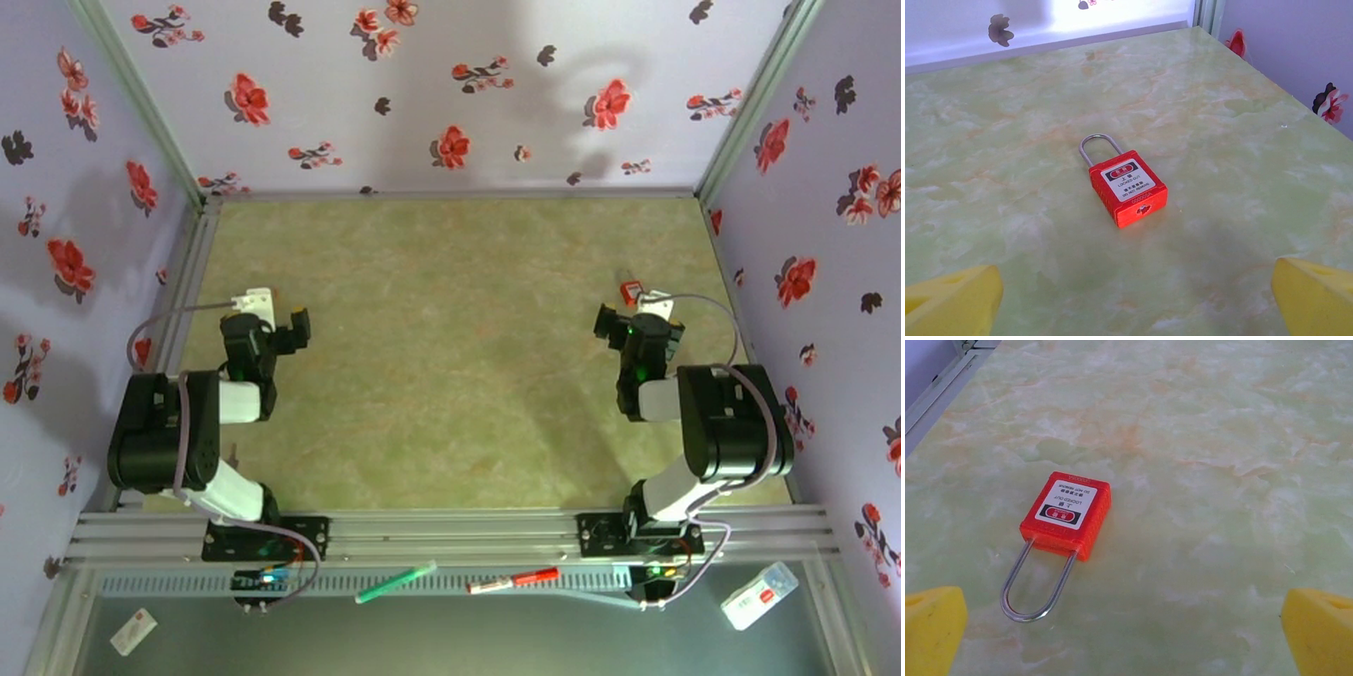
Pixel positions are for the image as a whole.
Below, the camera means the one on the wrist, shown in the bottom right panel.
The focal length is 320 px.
Q: To grasp the red lock near <1067, 515>, what opening width is needed?
Options: 0.024 metres | 0.037 metres
A: 0.037 metres
Q: Estimate the camera's range to the red lock near <1067, 515>.
Options: 0.178 metres | 0.089 metres | 0.252 metres | 0.126 metres
A: 0.178 metres
Q: What length does the red lock near <1067, 515> have?
Options: 0.126 metres | 0.274 metres | 0.085 metres | 0.186 metres
A: 0.085 metres
